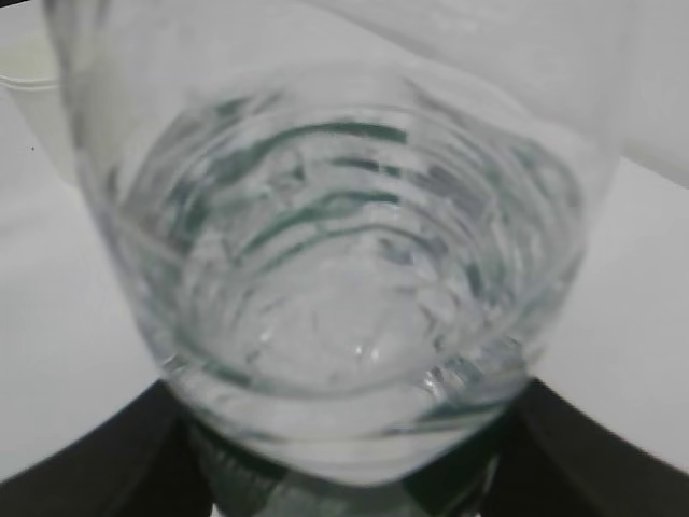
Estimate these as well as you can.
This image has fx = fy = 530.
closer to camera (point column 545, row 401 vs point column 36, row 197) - Point column 545, row 401.
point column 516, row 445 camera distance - 8 cm.
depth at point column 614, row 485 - 6 cm.
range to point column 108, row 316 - 30 cm.
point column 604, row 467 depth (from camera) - 7 cm.
